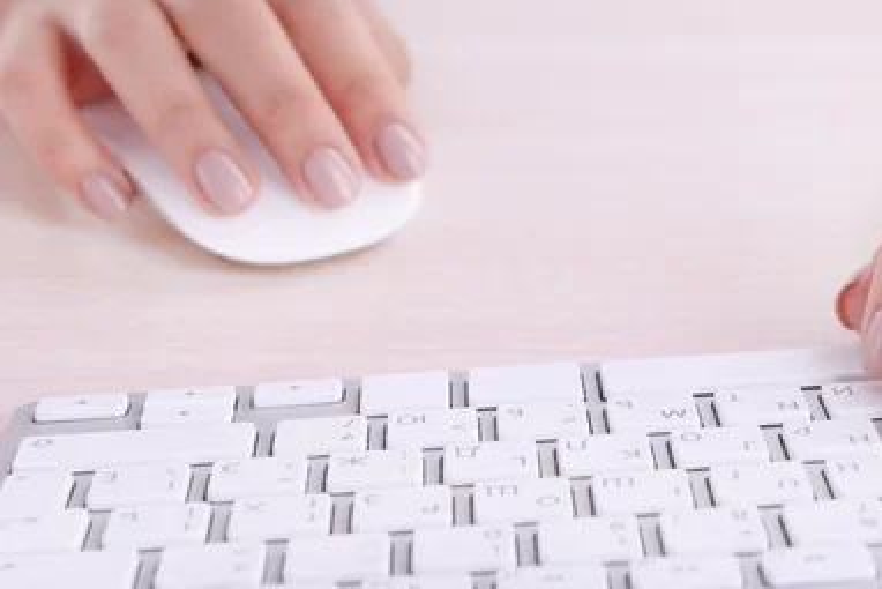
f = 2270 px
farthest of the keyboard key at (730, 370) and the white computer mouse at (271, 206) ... white computer mouse
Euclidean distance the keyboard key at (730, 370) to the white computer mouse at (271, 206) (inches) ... 5
